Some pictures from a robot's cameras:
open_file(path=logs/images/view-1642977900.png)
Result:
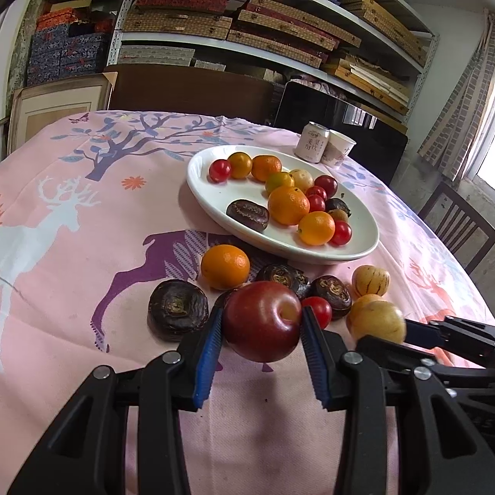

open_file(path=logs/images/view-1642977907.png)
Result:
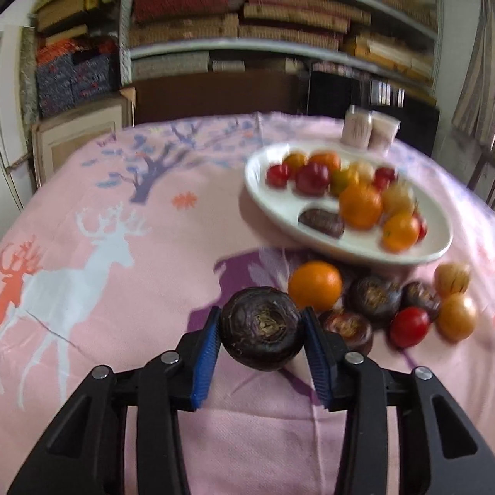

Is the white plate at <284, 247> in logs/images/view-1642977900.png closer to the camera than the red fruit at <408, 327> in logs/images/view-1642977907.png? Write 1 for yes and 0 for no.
0
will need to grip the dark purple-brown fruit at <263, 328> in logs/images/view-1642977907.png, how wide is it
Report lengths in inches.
1.5
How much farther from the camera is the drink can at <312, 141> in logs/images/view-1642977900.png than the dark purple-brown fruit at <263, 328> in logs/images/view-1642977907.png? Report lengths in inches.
15.2
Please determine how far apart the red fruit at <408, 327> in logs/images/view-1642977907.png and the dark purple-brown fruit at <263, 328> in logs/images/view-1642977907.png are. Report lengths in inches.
4.1
